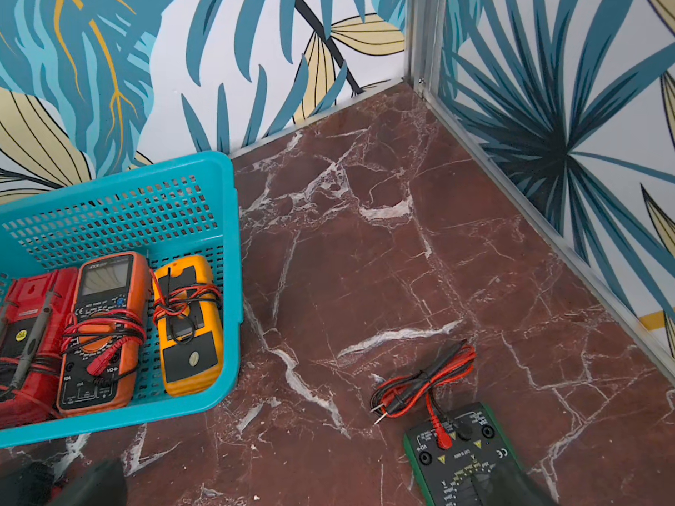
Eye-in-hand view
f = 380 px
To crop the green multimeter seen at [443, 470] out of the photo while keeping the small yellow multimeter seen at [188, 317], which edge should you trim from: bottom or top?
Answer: bottom
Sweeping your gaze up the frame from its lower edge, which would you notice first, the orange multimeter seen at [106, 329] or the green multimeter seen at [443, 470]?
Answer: the green multimeter
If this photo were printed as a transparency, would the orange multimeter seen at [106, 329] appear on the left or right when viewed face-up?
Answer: left
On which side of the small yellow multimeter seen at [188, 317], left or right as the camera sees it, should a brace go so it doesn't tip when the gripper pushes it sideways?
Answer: left
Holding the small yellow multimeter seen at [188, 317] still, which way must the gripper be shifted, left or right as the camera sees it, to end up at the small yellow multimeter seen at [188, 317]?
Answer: left
